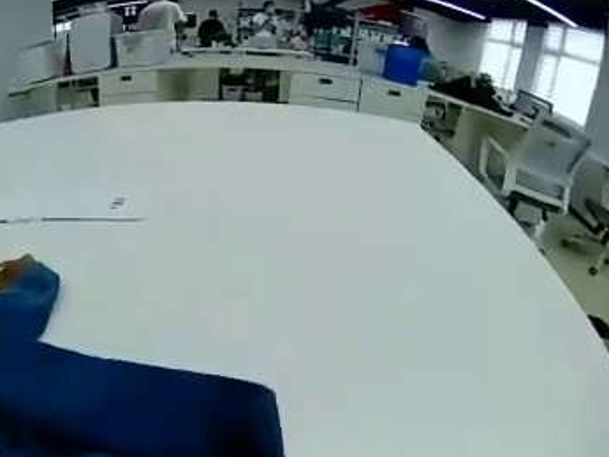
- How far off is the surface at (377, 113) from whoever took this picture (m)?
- Approximately 2.111 metres
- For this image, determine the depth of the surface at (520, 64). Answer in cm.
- Approximately 448.9 centimetres
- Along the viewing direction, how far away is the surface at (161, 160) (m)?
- Approximately 0.477 metres
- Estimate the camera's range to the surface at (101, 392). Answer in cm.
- Approximately 14.7 centimetres
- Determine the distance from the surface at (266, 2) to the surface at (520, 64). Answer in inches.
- Approximately 154.3 inches
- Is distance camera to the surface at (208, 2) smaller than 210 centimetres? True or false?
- False
